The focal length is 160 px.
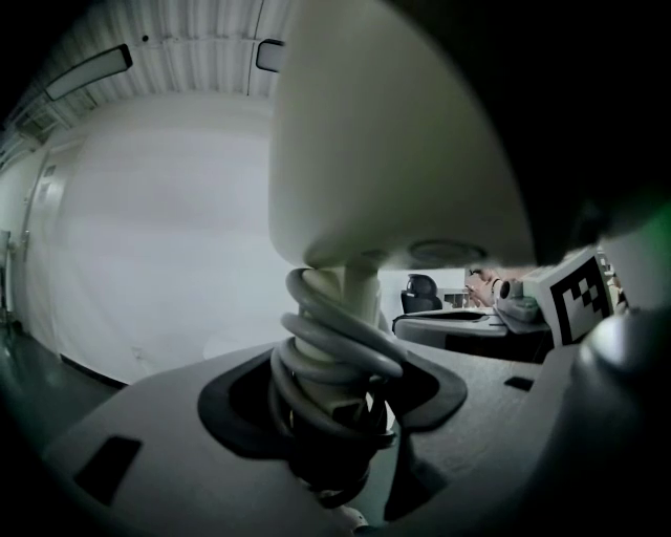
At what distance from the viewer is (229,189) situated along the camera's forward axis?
3.042ft

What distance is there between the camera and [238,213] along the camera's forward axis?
95.7 cm

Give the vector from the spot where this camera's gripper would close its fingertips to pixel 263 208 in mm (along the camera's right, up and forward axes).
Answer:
(-527, 475, 921)

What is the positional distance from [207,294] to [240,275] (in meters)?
0.259

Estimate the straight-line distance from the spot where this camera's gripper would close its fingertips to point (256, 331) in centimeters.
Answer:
109.0

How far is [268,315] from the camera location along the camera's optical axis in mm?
1012

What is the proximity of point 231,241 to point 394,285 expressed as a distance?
139.8 centimetres

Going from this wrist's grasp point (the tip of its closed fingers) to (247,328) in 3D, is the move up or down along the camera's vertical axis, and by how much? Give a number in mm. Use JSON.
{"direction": "down", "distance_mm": 362}

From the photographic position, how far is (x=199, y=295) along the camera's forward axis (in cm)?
82.7

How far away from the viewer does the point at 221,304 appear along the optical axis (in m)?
0.886

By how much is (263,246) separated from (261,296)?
33.7 centimetres

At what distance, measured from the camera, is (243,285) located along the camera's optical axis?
3.137ft

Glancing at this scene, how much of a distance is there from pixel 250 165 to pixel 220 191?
30.1 centimetres

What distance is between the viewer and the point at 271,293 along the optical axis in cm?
102.9

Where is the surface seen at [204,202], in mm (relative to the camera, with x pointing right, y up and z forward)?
(-903, 442, 856)

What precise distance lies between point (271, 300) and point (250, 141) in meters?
1.275

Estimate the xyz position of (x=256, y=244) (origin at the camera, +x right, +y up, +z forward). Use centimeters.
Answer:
(-54.6, 15.2, 100.4)

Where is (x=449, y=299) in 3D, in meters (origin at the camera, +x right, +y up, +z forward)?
(1.439, -0.414, 1.750)

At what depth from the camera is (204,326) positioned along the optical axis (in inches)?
32.42

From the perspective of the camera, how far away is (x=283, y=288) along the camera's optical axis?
106.6 cm

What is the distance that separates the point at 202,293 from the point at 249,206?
0.666 meters
